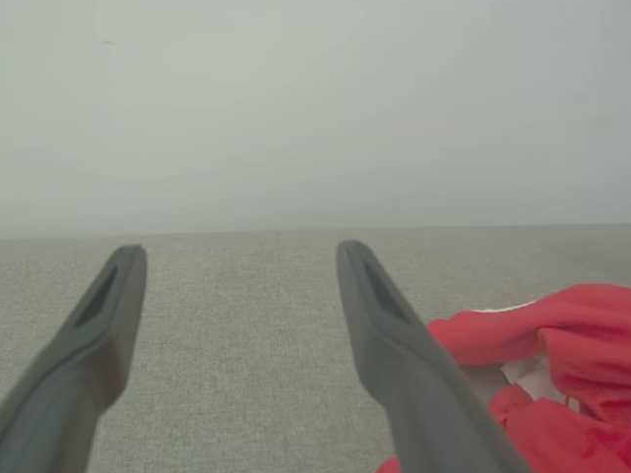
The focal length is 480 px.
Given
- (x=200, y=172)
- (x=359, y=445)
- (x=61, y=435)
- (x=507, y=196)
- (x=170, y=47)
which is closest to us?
(x=61, y=435)

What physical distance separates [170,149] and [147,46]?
0.126 meters

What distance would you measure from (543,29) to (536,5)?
0.104 feet

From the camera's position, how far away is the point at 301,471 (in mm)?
243

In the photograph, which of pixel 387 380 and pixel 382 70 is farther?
pixel 382 70

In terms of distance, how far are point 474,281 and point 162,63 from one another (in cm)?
41.1

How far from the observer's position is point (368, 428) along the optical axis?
26.9cm

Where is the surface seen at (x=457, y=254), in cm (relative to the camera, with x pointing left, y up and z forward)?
(-12.7, -1.6, 45.4)

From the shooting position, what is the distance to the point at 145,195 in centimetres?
61.2

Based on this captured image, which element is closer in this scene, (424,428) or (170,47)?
(424,428)

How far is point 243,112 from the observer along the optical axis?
586 millimetres

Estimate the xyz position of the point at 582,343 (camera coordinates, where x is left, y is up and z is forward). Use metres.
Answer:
(-0.117, -0.047, 0.225)

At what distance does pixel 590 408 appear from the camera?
230 mm

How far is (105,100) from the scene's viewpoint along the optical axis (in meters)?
0.547

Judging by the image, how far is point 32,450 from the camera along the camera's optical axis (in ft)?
0.189

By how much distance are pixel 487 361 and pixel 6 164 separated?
57.9 cm

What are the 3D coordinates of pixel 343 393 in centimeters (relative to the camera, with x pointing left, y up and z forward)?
(-1.5, -9.2, 28.8)

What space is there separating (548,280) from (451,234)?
0.106 meters

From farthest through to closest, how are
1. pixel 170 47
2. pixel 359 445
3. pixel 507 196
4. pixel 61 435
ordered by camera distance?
pixel 507 196 > pixel 170 47 > pixel 359 445 > pixel 61 435

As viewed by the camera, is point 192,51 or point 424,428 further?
point 192,51

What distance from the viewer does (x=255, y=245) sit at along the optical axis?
44.9cm

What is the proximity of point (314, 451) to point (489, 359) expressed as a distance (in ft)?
0.384

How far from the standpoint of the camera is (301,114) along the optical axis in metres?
0.600
